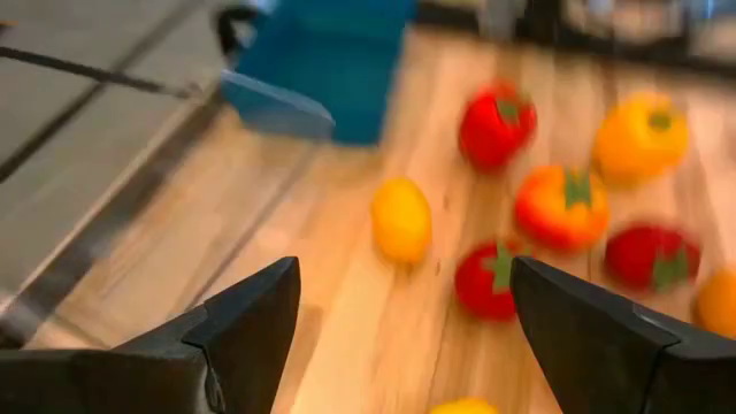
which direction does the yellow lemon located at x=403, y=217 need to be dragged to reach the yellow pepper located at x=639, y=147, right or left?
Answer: right
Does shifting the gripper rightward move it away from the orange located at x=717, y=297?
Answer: no
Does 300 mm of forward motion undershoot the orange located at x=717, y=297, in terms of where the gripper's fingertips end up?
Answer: no
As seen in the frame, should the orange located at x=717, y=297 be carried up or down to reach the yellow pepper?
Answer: up
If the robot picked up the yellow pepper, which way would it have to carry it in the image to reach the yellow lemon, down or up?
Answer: down
